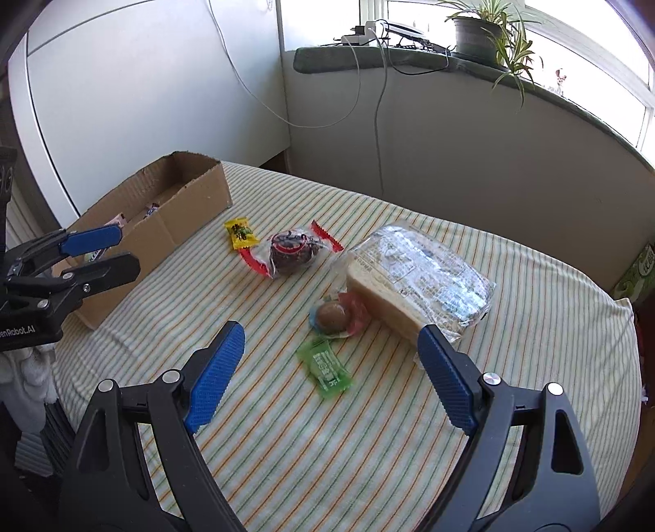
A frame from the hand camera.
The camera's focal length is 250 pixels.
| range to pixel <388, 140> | 569mm |
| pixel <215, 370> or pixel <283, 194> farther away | pixel <283, 194> |
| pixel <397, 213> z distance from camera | 285mm |
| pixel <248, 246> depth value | 255mm |
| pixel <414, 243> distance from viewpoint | 200mm |
